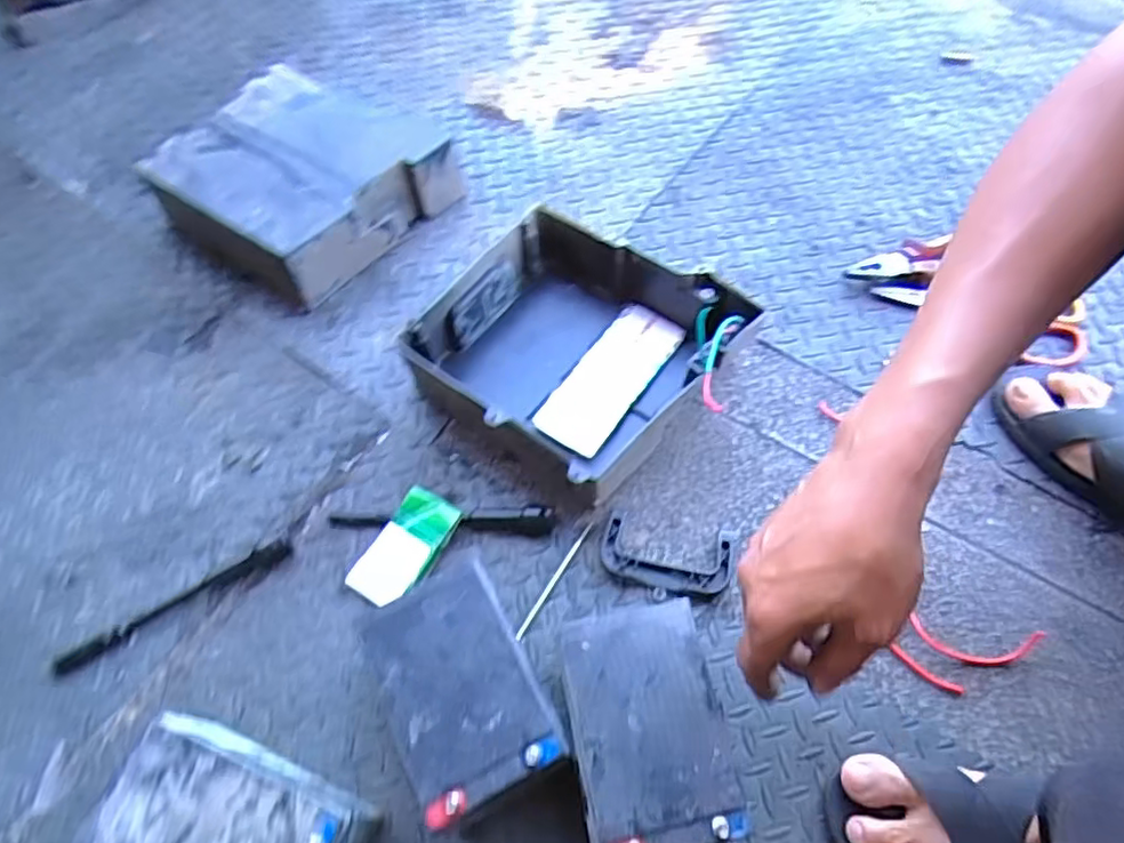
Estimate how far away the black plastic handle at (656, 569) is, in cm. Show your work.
Edges: (600, 546), (733, 569)
Physical span: about 11.9 cm
Span in the image = sqrt((733 - 600)^2 + (569 - 546)^2) = 135 px
Focal length: about 710 px
Distance = focal length * physical span / span in the image = 710 * 11.9 / 135 = 62.6 cm
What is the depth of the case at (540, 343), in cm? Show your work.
Edges: (716, 276), (535, 483)
Physical span: about 26.7 cm
Span in the image = sqrt((716 - 535)^2 + (483 - 276)^2) = 275 px
Distance = focal length * physical span / span in the image = 710 * 26.7 / 275 = 68.9 cm
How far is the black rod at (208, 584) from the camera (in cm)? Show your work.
Edges: (50, 671), (293, 543)
Physical span: about 23.5 cm
Span in the image = sqrt((293 - 50)^2 + (671 - 543)^2) = 275 px
Distance = focal length * physical span / span in the image = 710 * 23.5 / 275 = 60.7 cm
